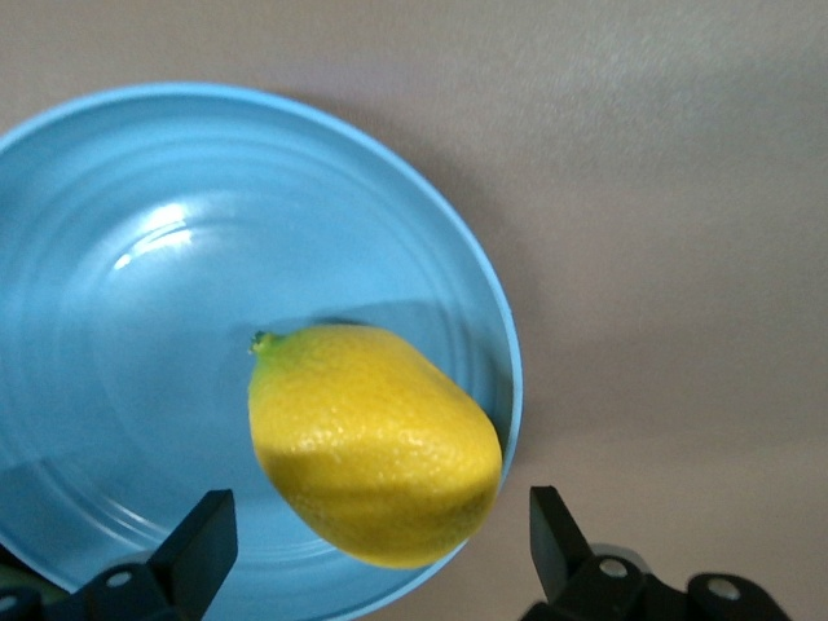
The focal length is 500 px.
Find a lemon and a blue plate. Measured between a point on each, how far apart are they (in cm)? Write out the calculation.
Lemon: pixel (375, 446), depth ≈ 12.9 cm
Blue plate: pixel (131, 325), depth ≈ 17.4 cm
Difference across the image ≈ 9.4 cm
Depth difference = 17.4 - 12.9 = 4.5 cm
Total distance = sqrt(difference across the image^2 + depth difference^2) = sqrt(9.4^2 + 4.5^2) = 10.4 cm
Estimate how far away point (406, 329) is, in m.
0.174
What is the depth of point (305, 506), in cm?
13.5
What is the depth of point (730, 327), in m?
0.187
